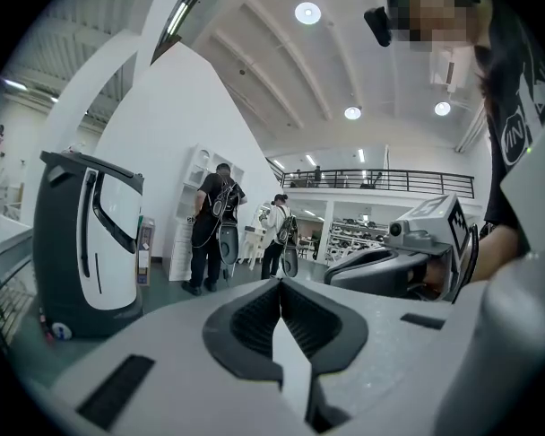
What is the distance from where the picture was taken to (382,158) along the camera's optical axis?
522.4cm

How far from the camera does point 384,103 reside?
324.3 centimetres

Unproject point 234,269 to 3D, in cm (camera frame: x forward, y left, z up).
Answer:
(254.2, 74.9, -101.5)

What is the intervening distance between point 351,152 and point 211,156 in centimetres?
664.5

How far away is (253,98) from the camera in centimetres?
477.8

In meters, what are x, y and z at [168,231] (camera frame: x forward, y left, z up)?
(1.763, 1.548, -0.207)

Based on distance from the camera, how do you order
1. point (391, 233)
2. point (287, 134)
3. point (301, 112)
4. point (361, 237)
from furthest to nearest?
point (287, 134) → point (301, 112) → point (361, 237) → point (391, 233)

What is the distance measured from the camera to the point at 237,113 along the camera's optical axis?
94.71 inches

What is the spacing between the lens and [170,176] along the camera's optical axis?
1753 mm

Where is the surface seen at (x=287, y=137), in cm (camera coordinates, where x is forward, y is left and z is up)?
(638.0, -74.9, 419.6)

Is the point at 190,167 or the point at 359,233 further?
the point at 359,233

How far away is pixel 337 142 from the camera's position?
5130 millimetres

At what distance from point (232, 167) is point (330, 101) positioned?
543.2cm

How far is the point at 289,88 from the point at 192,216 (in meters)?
6.056

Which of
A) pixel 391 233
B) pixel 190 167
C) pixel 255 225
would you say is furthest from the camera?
pixel 255 225

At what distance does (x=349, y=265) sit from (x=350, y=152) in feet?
24.975

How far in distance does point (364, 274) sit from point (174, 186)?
240.8 cm

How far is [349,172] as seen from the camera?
4.895 metres

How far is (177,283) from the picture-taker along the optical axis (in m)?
1.411

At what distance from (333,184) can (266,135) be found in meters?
4.527

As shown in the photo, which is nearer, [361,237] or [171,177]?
[171,177]

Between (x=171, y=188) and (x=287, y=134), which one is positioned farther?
(x=287, y=134)

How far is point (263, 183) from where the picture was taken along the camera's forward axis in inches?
130.10
